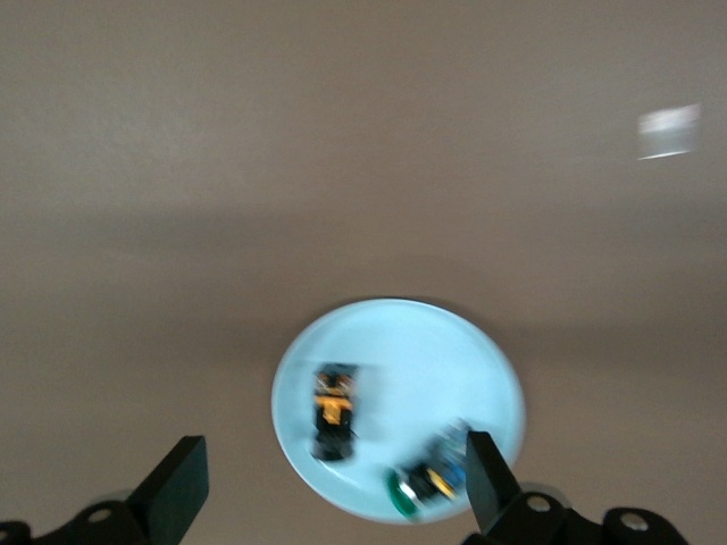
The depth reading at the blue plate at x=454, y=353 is thirty-three centimetres.
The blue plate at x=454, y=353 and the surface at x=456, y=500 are twelve centimetres apart.
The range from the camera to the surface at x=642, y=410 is thirty-three centimetres.
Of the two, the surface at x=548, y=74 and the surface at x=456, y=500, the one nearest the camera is the surface at x=548, y=74.
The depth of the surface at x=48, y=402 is thirty-eight centimetres.
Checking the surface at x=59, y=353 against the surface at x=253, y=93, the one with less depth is the surface at x=253, y=93.
